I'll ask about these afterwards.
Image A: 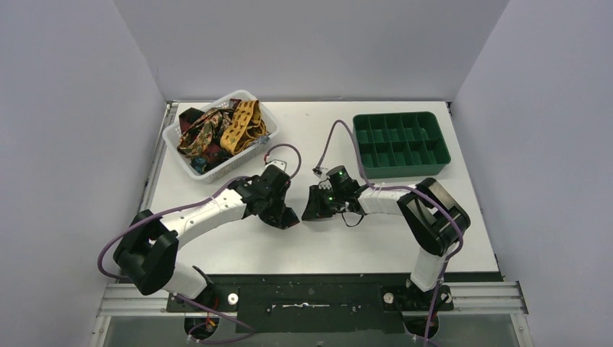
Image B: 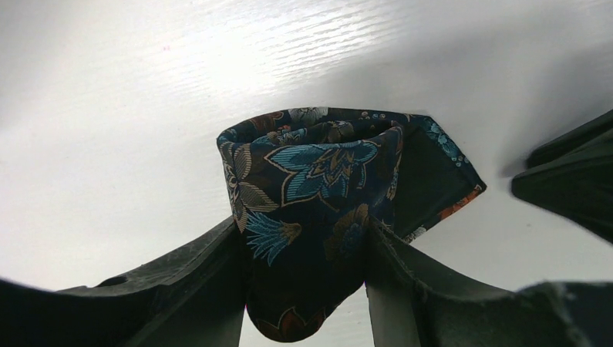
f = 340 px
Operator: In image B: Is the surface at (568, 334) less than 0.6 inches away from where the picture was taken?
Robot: no
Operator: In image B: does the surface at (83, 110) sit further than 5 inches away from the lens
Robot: yes
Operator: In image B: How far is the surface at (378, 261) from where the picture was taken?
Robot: Its depth is about 4.0 inches.
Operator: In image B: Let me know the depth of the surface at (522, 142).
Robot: The depth is 7.1 inches.
